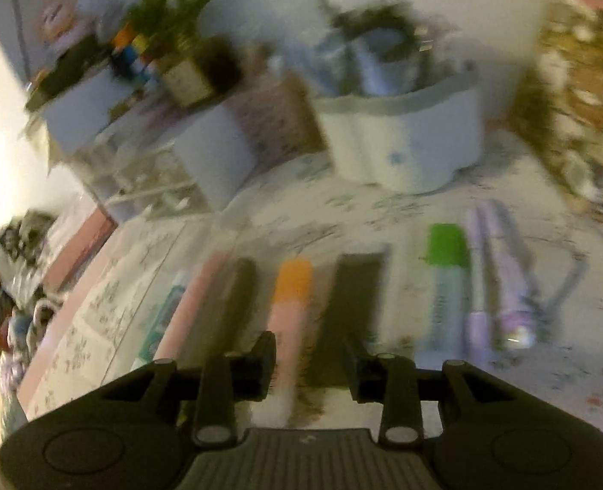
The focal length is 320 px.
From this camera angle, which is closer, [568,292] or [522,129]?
[568,292]

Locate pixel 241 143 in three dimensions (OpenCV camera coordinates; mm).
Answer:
(-72, -123, 370)

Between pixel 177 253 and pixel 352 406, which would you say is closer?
pixel 352 406

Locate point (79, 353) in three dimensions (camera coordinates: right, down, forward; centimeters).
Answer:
(-24.5, 11.4, 27.4)

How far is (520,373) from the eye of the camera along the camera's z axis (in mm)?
129

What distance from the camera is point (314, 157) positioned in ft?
1.062

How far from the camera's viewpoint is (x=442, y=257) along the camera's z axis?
18.9cm

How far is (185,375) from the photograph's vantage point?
81 mm

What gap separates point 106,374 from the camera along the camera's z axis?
23.5 centimetres

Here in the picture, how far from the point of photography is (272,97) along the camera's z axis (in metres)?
0.319

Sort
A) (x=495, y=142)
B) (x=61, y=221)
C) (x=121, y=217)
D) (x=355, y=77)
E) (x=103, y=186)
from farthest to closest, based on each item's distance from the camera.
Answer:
(x=61, y=221)
(x=121, y=217)
(x=103, y=186)
(x=495, y=142)
(x=355, y=77)

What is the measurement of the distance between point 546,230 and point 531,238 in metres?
0.016

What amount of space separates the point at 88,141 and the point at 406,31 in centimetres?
33.9

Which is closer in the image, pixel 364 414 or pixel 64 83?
pixel 364 414

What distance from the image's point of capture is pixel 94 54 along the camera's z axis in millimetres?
301

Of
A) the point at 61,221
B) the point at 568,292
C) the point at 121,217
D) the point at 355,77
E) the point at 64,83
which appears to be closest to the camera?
the point at 568,292

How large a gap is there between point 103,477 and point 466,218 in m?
0.238

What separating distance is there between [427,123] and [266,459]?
0.224 metres

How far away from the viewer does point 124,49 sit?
30.7cm

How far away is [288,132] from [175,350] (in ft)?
0.860

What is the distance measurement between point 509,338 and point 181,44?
407mm

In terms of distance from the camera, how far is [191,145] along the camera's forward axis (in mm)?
305

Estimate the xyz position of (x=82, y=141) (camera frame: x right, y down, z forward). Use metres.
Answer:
(-0.257, -0.126, 0.298)
